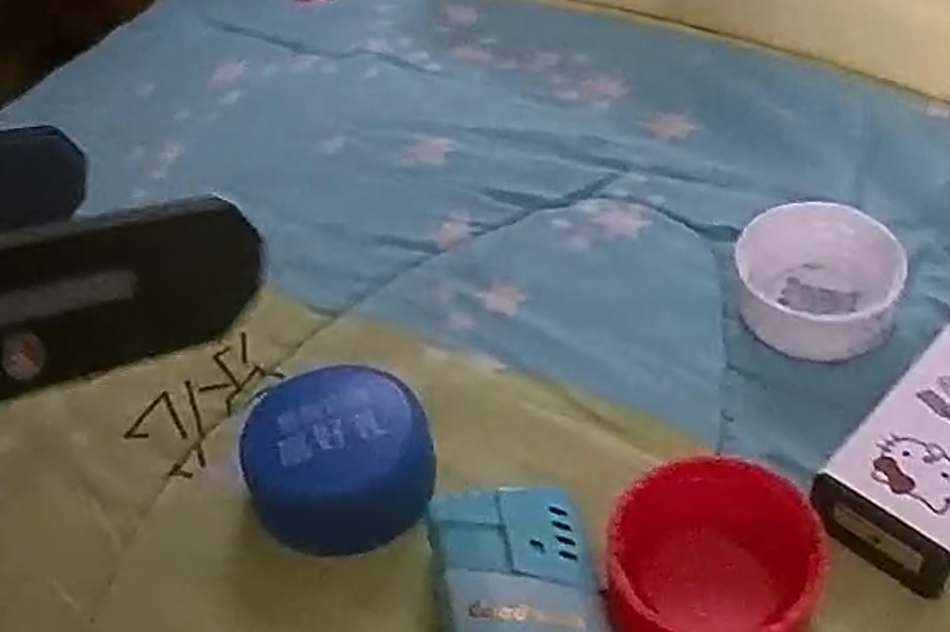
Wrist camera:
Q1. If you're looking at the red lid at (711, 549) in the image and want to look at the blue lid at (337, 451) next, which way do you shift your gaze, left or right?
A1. Left

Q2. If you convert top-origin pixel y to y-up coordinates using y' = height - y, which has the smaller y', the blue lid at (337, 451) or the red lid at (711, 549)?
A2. The red lid

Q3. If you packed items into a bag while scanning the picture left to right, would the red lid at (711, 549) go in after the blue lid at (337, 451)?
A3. Yes

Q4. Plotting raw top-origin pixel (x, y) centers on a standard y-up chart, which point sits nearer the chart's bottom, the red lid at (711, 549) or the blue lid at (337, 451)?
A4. The blue lid

